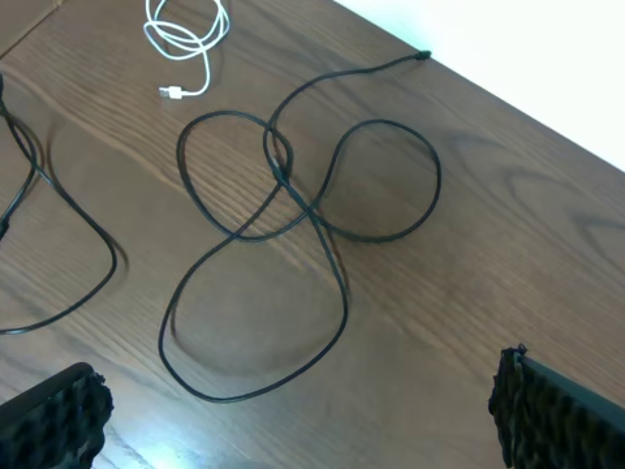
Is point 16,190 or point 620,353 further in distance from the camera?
point 620,353

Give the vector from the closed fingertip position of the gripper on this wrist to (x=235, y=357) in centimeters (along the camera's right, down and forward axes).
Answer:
(-7.8, 9.6, 34.8)

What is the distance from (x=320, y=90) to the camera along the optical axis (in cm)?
54.8

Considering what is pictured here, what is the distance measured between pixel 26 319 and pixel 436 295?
1.458 feet

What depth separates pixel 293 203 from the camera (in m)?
0.50

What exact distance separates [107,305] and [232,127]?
25.1 cm

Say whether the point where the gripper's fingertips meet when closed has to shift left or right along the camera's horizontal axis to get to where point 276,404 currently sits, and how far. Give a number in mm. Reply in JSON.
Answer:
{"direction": "left", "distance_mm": 34}

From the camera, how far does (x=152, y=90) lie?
1.699 ft

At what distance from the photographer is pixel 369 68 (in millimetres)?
567

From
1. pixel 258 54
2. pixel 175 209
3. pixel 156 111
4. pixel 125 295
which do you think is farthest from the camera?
pixel 258 54

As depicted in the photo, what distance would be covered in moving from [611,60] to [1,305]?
27.64 inches

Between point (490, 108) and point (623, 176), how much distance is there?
7.80 inches

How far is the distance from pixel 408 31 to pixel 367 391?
1.520 ft

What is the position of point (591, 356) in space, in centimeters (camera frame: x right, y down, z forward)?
(32.3, 14.1, 49.4)

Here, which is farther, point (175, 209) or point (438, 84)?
point (438, 84)

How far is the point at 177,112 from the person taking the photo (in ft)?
1.69

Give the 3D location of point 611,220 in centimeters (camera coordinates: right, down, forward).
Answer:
(38.4, -1.8, 54.9)

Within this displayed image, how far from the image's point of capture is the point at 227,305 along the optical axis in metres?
0.46

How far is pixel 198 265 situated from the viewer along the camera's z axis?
0.47m

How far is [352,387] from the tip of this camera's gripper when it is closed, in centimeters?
38.0

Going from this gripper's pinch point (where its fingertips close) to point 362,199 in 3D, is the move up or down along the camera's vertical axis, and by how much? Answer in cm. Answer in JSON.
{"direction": "up", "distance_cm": 7.5}

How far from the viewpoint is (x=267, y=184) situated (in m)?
0.50

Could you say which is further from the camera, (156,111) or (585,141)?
(585,141)

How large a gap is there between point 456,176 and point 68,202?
1.515 ft

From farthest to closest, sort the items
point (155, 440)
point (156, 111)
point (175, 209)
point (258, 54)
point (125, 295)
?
point (258, 54), point (156, 111), point (175, 209), point (125, 295), point (155, 440)

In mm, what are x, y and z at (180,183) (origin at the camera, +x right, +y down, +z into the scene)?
(-154, -60, 489)

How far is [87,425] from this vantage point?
0.09 m
